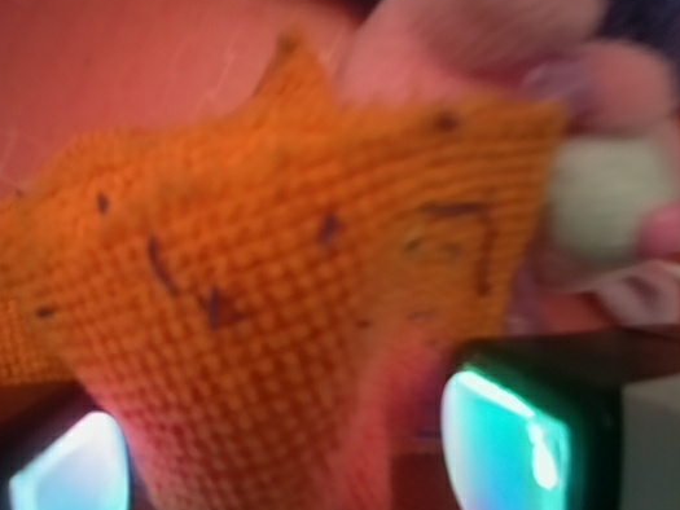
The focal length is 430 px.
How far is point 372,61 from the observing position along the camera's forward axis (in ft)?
0.198

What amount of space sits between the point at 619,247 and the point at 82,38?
0.098 meters

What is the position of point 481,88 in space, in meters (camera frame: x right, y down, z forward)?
(0.018, -0.021, 0.055)

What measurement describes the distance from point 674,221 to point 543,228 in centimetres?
1.5

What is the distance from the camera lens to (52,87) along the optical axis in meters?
0.076

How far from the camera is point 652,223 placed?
0.054 metres

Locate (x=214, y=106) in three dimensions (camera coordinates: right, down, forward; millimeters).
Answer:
(-24, -29, 80)

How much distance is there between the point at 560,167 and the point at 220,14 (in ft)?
0.220

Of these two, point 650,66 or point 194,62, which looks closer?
point 650,66

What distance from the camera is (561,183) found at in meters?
0.057

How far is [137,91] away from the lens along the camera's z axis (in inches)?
3.09

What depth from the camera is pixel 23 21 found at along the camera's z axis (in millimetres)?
75

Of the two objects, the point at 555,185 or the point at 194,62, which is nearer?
the point at 555,185

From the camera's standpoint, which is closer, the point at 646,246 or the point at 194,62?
the point at 646,246

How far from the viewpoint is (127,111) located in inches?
3.08

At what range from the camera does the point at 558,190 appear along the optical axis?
0.057 meters

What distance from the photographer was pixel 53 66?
0.250ft

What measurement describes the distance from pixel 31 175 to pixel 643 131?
10.1cm

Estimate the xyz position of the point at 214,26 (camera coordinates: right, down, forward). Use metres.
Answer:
(-0.024, -0.045, 0.080)
